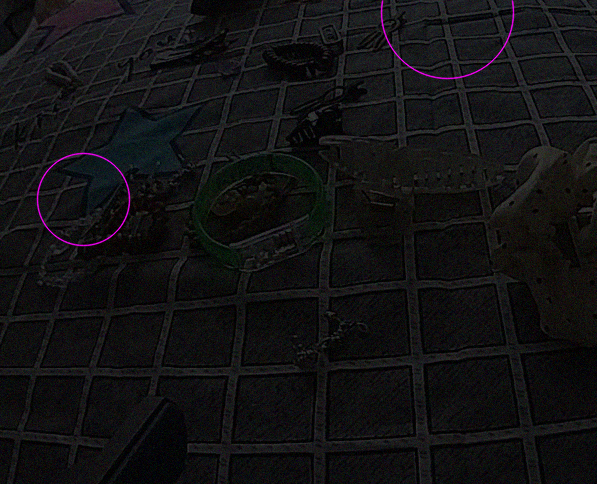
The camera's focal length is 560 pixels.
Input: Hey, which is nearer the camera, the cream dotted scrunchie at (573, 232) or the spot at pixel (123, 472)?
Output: The spot at pixel (123, 472)
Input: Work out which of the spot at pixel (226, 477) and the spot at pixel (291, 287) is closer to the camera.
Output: The spot at pixel (226, 477)
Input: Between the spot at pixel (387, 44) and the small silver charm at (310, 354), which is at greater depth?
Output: The spot at pixel (387, 44)
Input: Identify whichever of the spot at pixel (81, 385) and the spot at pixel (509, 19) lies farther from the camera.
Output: The spot at pixel (509, 19)
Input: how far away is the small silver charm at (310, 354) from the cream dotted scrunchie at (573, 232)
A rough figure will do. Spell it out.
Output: Thirteen centimetres
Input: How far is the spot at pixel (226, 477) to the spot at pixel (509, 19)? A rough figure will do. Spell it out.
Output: Thirty-nine centimetres
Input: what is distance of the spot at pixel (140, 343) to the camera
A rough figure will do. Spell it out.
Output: Twenty-nine centimetres
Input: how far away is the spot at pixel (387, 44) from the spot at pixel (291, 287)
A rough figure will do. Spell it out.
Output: Twenty-four centimetres
